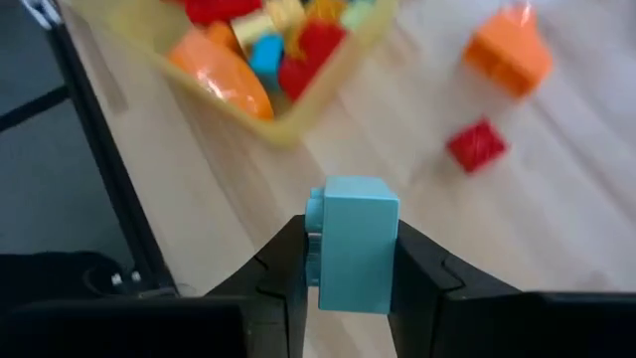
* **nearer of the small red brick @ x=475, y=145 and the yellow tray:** small red brick
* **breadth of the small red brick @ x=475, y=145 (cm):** 4
